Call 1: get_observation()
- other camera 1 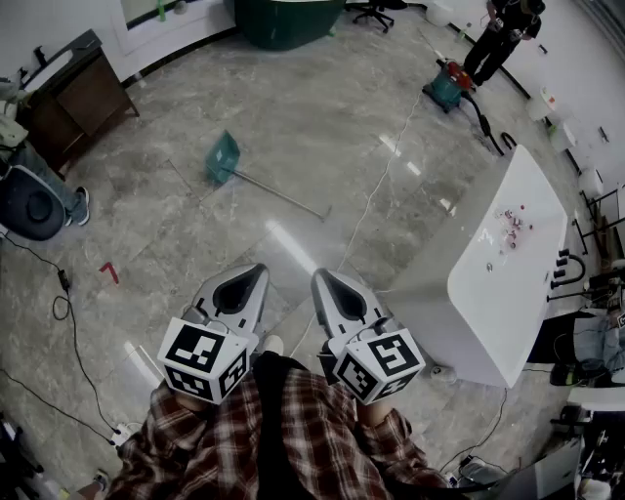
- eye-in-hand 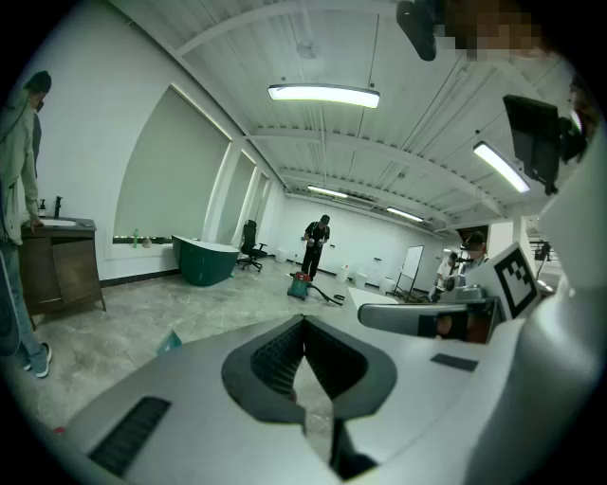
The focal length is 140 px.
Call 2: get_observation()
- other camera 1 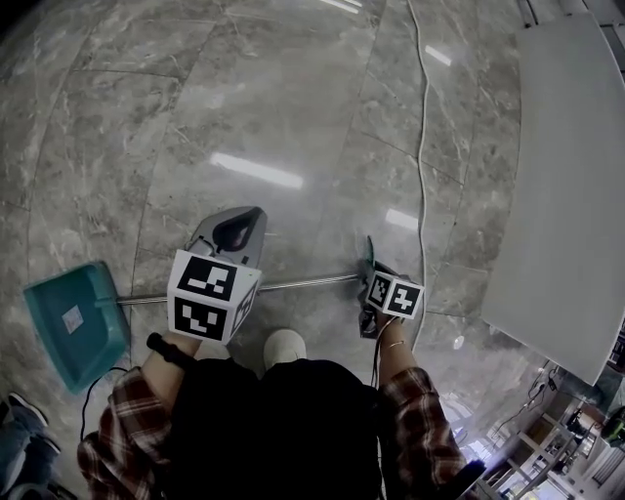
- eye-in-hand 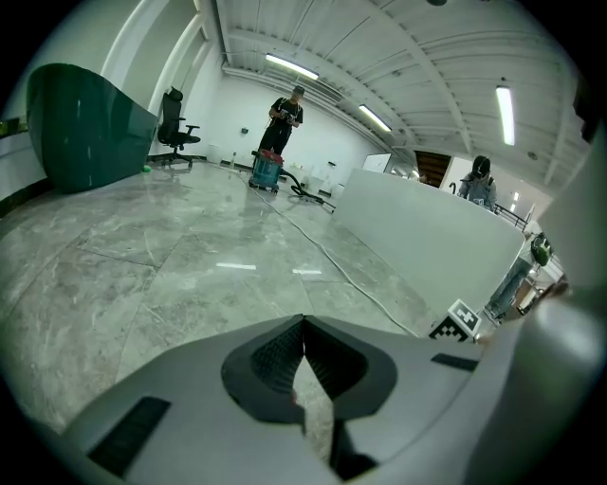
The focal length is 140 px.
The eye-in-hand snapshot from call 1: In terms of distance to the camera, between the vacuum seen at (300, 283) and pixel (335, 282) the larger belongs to pixel (335, 282).
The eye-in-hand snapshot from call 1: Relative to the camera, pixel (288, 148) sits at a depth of 292 centimeters.
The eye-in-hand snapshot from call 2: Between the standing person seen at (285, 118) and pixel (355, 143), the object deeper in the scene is pixel (355, 143).
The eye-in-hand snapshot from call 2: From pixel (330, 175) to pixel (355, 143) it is 151 centimeters.
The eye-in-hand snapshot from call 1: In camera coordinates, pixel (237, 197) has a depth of 316 centimeters.
